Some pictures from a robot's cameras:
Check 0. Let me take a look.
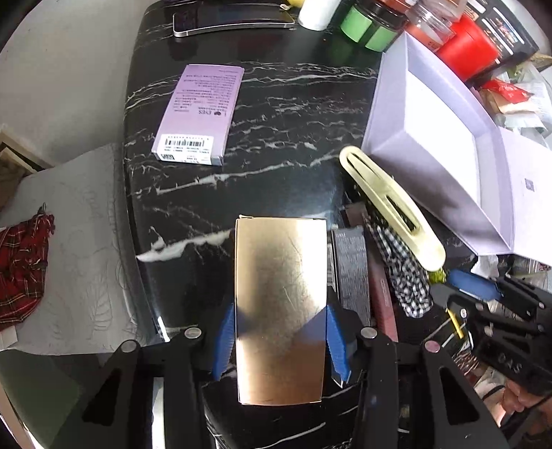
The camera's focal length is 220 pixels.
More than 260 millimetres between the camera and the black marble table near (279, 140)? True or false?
false
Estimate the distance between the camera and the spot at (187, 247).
about 135 millimetres
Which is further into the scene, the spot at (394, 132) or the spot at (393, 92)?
the spot at (393, 92)
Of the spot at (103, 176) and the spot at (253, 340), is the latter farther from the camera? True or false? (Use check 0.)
false
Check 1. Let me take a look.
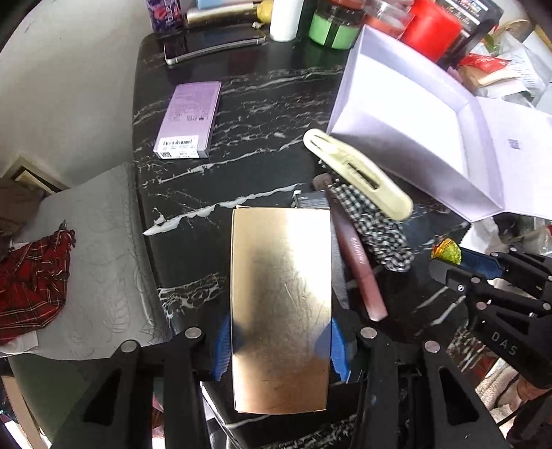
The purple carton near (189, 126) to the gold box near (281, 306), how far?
about 170 millimetres
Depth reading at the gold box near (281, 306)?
about 88 millimetres
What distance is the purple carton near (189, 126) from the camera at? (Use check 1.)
about 174 millimetres
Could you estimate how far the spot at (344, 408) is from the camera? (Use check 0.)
about 137 millimetres
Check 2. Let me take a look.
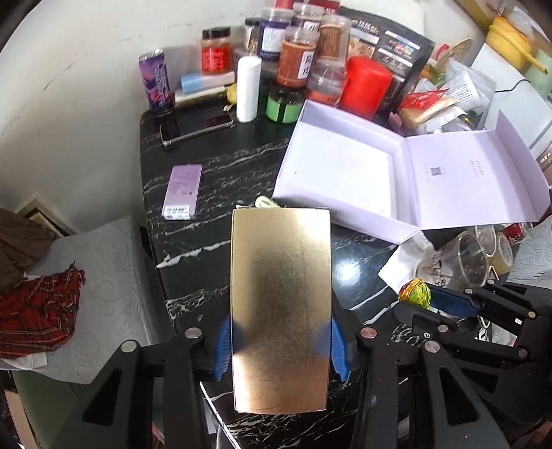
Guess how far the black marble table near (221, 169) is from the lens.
about 346 millimetres
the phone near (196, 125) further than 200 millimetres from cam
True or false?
true
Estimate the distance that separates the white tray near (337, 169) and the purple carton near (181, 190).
about 260 millimetres
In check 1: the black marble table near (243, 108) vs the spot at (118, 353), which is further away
the black marble table near (243, 108)
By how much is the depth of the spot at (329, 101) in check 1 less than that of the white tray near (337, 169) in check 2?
155 millimetres
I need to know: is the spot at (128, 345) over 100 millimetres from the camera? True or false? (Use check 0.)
false
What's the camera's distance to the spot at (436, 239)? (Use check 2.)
about 339 millimetres
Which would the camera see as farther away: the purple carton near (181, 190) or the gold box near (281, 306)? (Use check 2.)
the purple carton
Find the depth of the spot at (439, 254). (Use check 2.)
about 250 millimetres
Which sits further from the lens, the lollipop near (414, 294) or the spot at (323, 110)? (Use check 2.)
the spot at (323, 110)
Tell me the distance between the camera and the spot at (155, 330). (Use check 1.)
about 394 millimetres
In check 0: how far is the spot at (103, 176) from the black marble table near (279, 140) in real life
about 448 millimetres
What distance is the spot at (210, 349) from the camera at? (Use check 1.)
about 68 millimetres
